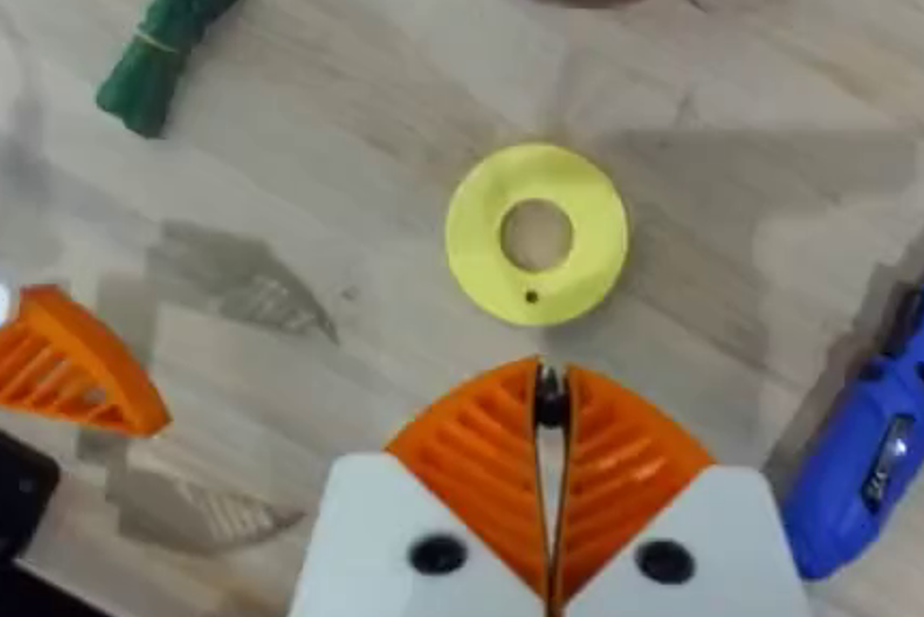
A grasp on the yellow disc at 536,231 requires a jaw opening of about 88 millimeters.
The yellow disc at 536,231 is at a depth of 393 millimeters.
